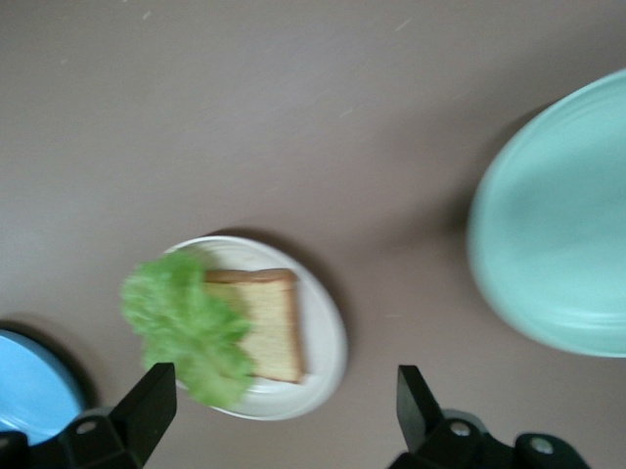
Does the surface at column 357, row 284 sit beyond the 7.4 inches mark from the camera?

Yes

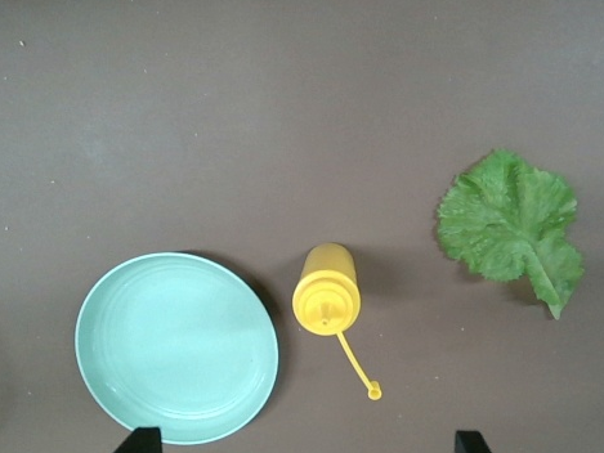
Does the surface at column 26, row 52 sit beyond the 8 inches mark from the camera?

Yes

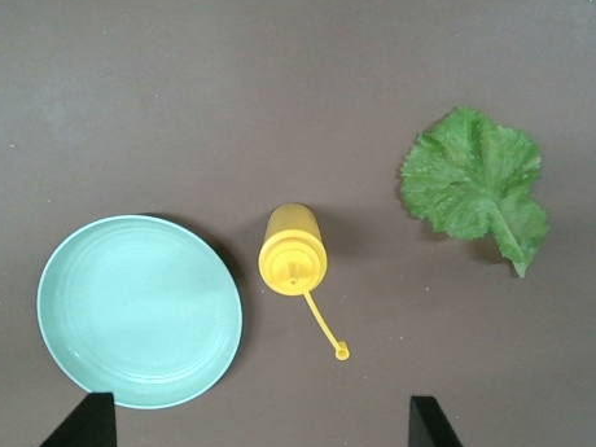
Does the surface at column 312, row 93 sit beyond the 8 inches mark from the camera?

Yes

